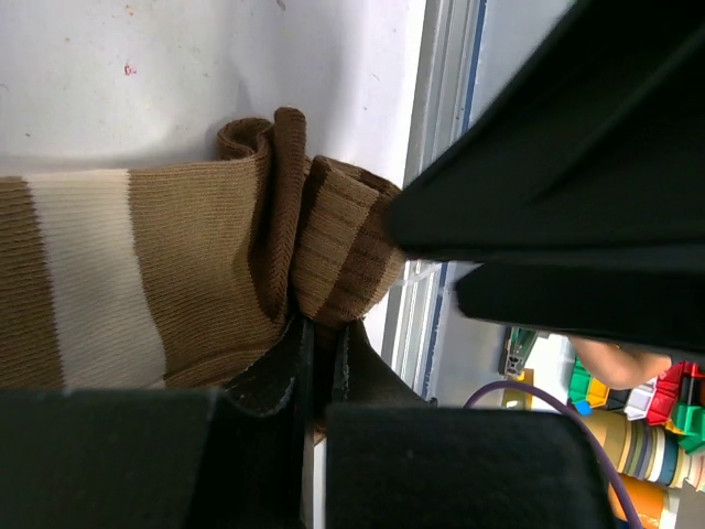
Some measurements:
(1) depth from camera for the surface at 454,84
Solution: Approx. 26.3 cm.
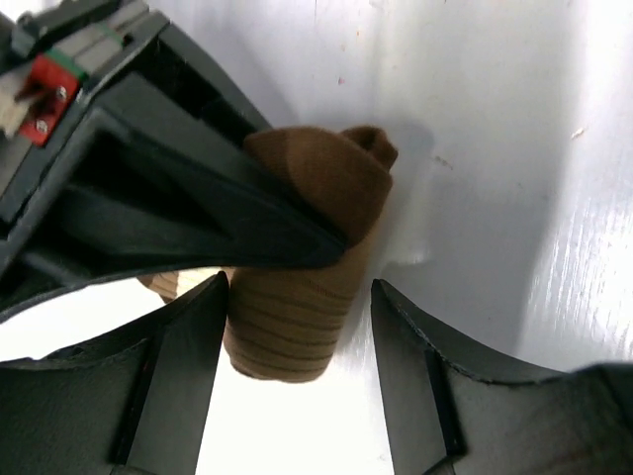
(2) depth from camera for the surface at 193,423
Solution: Approx. 11.0 cm.
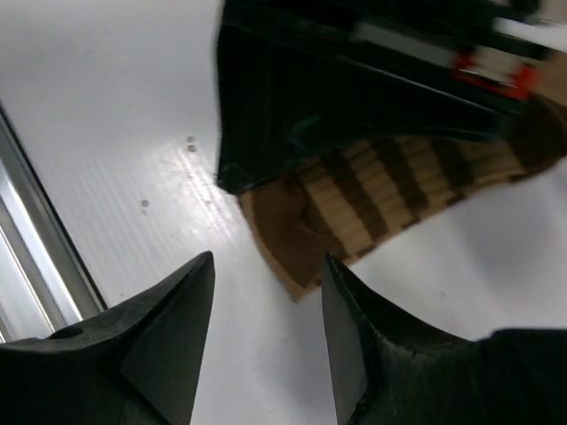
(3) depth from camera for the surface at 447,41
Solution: Approx. 10.2 cm.
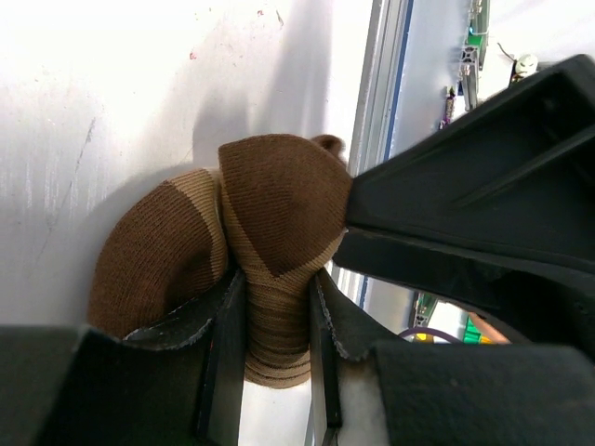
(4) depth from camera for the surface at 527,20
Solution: Approx. 146.7 cm.
